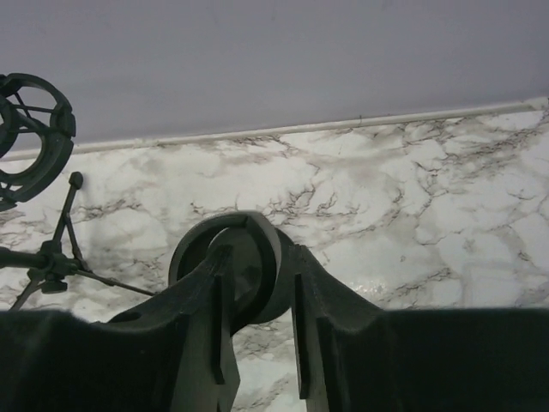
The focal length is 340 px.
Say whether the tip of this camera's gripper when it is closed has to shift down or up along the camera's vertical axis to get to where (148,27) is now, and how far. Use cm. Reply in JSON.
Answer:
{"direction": "up", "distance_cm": 16.1}

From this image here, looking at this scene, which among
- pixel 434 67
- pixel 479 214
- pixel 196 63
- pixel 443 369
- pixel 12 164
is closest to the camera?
pixel 443 369

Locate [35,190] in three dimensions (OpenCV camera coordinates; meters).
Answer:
(-0.158, -0.011, 0.218)

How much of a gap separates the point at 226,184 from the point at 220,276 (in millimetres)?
312

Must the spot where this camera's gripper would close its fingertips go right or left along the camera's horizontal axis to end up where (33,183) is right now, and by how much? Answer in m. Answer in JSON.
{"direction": "left", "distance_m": 0.151}

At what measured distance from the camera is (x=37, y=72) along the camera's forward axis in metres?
0.30

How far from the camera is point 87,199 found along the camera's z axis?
0.41 meters

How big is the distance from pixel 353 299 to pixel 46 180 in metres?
0.22

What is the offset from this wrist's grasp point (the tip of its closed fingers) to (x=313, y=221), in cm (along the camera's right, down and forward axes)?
(4.9, -0.4, 24.5)

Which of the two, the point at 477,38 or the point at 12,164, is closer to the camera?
the point at 477,38

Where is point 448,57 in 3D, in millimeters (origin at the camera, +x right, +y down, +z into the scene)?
(173, -152, 336)

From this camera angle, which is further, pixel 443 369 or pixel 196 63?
pixel 196 63

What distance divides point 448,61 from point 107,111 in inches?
14.38

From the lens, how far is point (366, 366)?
36 mm

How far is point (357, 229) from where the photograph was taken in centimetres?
39.1

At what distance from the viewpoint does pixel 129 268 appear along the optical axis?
38.7cm

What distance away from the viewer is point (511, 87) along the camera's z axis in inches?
15.86

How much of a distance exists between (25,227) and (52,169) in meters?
0.25

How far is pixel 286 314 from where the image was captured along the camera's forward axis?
1.212 feet

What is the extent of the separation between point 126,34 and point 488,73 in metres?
0.37

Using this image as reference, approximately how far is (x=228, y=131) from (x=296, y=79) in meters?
0.12

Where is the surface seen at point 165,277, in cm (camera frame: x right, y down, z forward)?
(-12.6, 8.0, 38.3)

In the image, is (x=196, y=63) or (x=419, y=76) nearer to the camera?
(x=196, y=63)

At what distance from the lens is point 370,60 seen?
330 millimetres

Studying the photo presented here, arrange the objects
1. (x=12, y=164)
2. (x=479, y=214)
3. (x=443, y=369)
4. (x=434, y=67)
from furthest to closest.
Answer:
(x=12, y=164) > (x=479, y=214) > (x=434, y=67) > (x=443, y=369)

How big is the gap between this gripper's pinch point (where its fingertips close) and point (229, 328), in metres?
0.04

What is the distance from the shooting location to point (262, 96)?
37.1 centimetres
